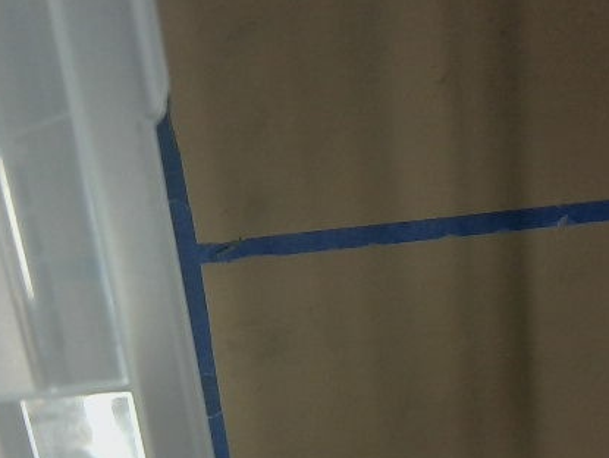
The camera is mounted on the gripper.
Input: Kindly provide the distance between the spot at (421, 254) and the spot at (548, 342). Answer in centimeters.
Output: 7.8
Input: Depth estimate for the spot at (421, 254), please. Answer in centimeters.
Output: 31.8
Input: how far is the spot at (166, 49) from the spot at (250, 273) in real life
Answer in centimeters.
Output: 10.7
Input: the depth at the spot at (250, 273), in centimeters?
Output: 32.2
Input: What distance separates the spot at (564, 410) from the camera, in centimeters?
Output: 33.6
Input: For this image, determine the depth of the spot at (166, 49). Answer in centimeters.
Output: 29.9
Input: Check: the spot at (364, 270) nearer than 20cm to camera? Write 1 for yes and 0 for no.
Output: 0
